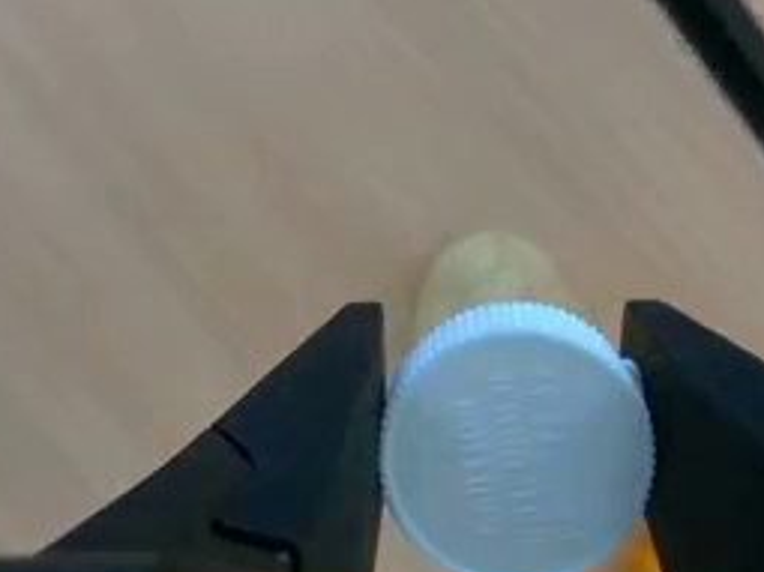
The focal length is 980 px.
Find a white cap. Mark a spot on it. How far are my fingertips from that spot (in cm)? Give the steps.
Where the fingertips would meet: at (529, 357), depth ~ 10.9 cm
White cap: at (516, 438), depth ~ 8.9 cm
Forward = object depth - fingertip depth = 8.9 - 10.9 = -2.0 cm
Right of the fingertips ~ -0.3 cm
Down from the fingertips ~ 0.4 cm
Total distance = sqrt(forward**2 + right**2 + down**2) = sqrt((-2.0)**2 + (-0.3)**2 + 0.4**2) = 2.1 cm
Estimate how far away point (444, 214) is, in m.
0.152
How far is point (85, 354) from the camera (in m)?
0.146
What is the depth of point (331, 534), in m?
0.073
